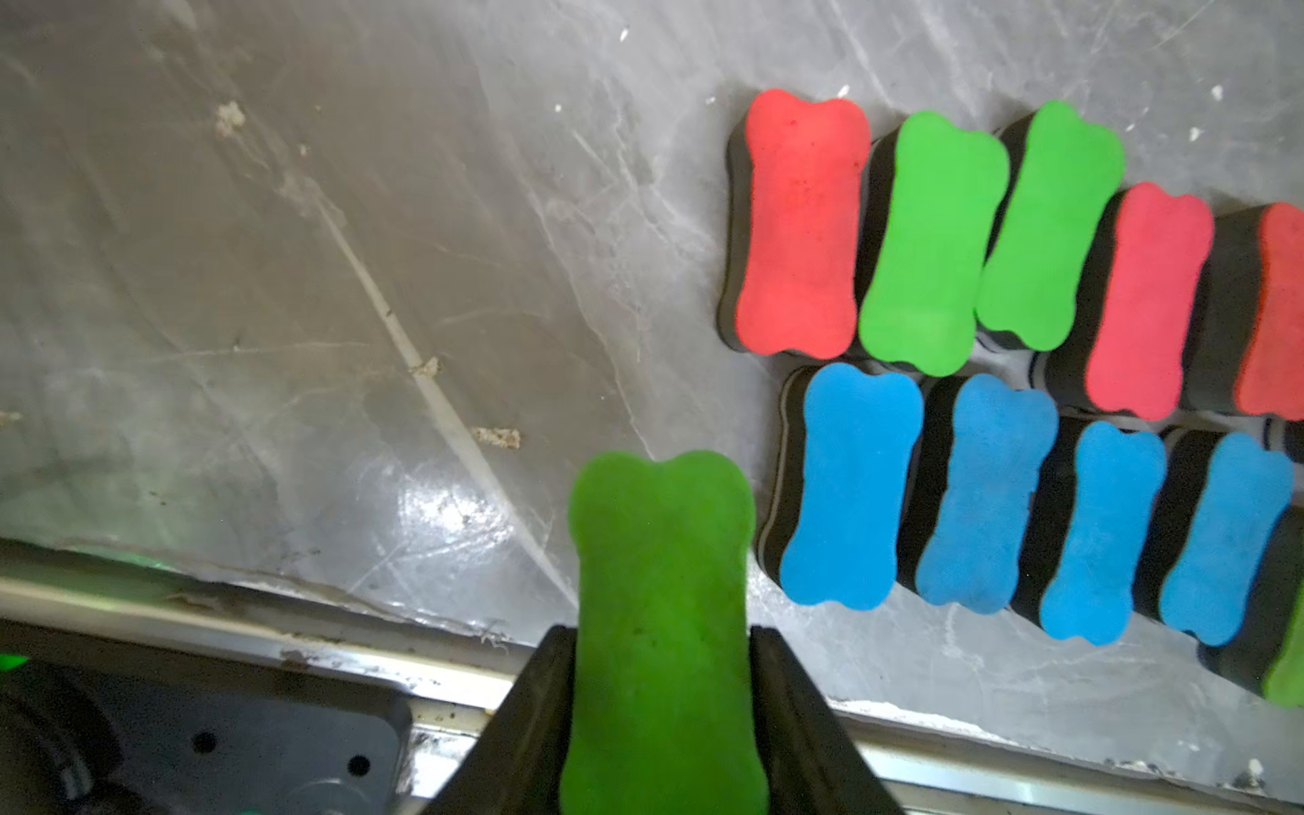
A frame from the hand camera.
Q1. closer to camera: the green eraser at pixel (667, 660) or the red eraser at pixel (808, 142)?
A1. green eraser

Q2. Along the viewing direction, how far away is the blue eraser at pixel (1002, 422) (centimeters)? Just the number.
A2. 15.0

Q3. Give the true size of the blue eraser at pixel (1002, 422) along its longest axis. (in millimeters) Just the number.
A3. 69

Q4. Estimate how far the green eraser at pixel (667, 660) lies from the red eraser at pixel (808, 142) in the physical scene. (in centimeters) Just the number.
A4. 13.2

